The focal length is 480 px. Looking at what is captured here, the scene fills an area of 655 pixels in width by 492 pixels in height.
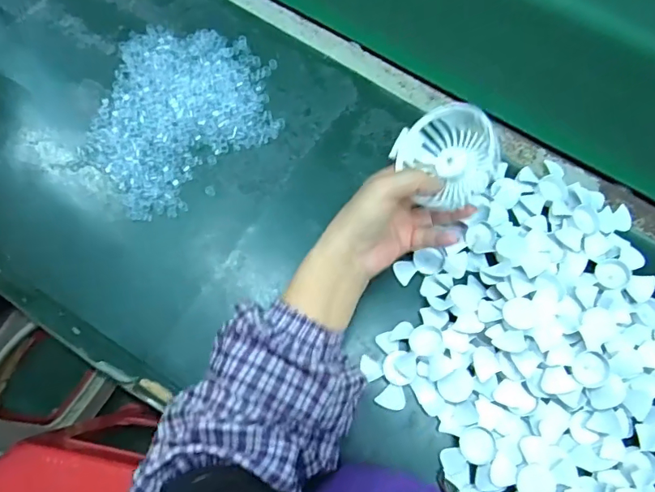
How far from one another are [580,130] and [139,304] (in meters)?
1.226

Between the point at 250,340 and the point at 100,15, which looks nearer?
the point at 250,340

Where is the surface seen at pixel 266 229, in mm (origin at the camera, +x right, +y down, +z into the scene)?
(-64, -17, 509)

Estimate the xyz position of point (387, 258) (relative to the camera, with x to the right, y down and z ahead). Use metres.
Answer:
(0.054, 0.011, 0.424)

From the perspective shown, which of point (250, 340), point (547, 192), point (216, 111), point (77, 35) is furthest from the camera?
point (77, 35)

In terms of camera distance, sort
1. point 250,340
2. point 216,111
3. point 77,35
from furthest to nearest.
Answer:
point 77,35 → point 216,111 → point 250,340

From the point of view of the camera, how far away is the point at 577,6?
99.3 centimetres

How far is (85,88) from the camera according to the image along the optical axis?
22.32 inches

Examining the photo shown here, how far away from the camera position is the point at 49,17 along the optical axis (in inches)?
24.00

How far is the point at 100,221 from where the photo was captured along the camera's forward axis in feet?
1.695

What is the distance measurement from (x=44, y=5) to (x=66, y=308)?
0.390 meters

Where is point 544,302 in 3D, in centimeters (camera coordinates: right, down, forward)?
(19.9, 5.2, 42.3)

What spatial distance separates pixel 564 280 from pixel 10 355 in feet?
2.813

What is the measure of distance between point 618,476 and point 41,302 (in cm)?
56.4

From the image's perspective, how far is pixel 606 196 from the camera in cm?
49.4

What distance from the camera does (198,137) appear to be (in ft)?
1.759

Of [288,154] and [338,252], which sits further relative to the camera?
[288,154]

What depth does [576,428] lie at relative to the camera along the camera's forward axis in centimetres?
41.8

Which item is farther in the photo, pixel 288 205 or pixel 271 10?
pixel 271 10

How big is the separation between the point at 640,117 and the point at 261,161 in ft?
3.178

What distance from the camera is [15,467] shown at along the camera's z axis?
2.336ft

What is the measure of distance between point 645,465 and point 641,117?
3.004ft

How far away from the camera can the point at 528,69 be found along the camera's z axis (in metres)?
1.218
